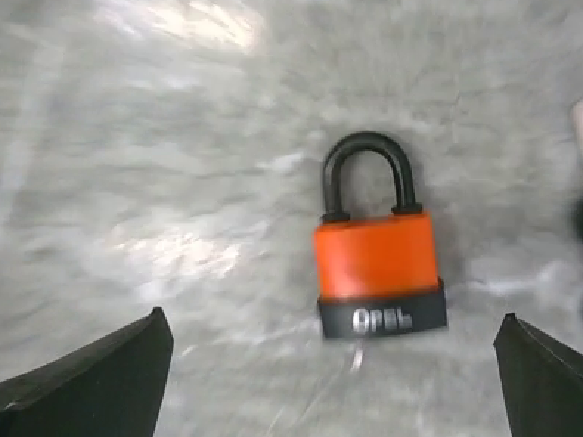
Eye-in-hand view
> Distance of the shackle seen at [362, 142] from the gripper fingertips? (in millimeters) Digits only.
79
> How far in front of the end effector tip, along its axis, is the orange padlock? (in millimeters) Digits only.
44
> I need to line up with the orange padlock. How far sideways? (in millimeters) Digits only. Use signs: + is left.
-14
